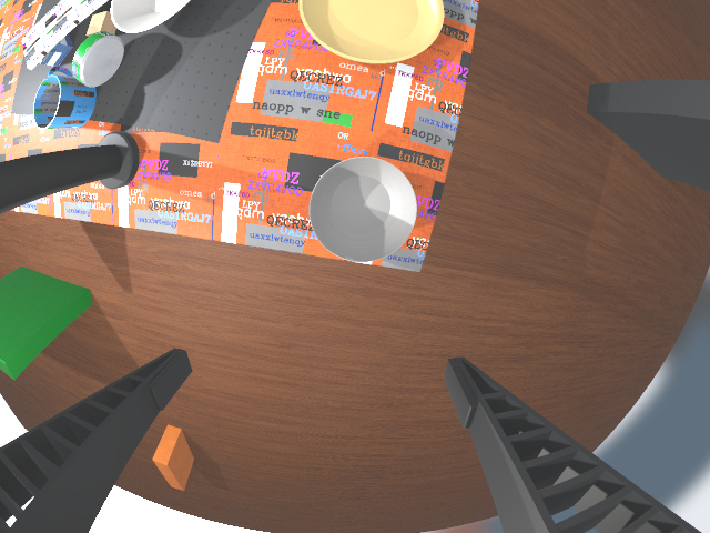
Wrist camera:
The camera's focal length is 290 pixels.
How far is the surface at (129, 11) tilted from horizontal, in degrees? ~43°
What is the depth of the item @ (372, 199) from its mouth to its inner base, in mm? ~39 mm
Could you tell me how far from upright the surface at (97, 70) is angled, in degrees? ~0°
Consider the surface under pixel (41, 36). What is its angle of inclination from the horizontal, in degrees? ~17°
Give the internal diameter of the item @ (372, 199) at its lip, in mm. ~130 mm
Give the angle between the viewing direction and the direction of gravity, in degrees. ~23°
